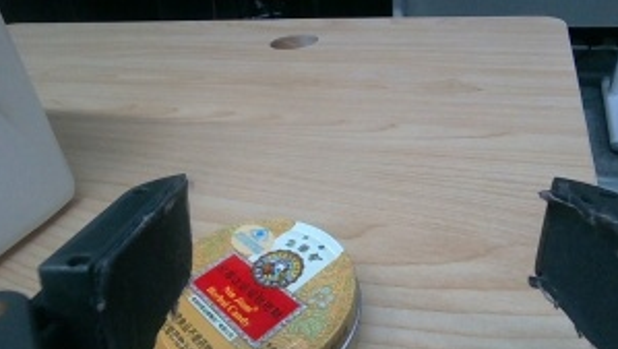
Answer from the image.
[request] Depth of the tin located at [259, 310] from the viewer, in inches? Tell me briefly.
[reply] In camera coordinates, the tin located at [259, 310] has a depth of 5.5 inches.
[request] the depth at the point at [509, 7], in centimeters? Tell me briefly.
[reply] The estimated depth of the point at [509, 7] from the camera is 147.1 centimeters.
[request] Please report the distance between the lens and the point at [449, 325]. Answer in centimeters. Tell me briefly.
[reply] The point at [449, 325] appears at a camera distance of 15.4 centimeters.
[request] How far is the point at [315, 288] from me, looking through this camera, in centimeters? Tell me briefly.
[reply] The point at [315, 288] sits 14.5 centimeters from the camera.
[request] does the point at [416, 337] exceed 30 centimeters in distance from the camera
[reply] No.
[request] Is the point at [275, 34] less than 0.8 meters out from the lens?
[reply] Yes.
